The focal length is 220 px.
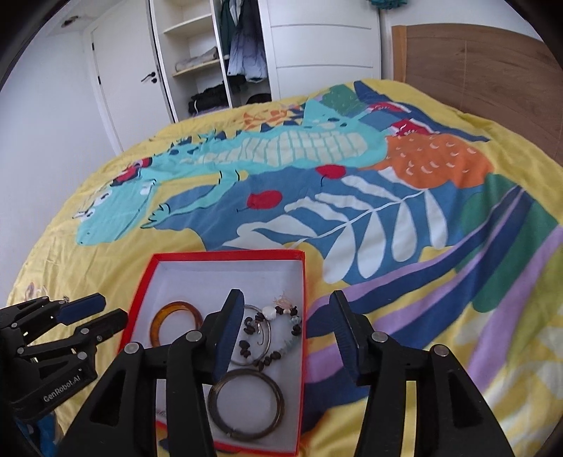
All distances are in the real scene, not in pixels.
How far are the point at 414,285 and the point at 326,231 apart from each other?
0.442 ft

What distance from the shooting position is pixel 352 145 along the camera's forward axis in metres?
0.46

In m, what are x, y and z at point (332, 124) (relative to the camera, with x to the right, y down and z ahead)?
(0.142, -0.358, 0.599)

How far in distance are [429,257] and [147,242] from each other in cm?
43.0

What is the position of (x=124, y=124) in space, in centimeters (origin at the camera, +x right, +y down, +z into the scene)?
(-163.5, -116.5, 148.9)

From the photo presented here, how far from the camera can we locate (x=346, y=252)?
10.11 inches

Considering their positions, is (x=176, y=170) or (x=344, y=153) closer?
(x=344, y=153)

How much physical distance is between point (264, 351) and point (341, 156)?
397mm

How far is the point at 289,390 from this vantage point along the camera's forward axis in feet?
0.53

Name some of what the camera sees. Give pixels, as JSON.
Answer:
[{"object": "dark metal ring bangle", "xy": [246, 404]}]

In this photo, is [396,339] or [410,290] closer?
[396,339]

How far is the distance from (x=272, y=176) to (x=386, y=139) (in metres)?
0.29

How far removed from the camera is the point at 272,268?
248 mm

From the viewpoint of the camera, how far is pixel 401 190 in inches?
12.53

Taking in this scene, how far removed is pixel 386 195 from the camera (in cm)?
32.1

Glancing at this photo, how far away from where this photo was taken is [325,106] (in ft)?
2.33

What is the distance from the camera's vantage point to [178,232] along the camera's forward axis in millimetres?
326

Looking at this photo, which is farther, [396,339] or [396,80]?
[396,80]
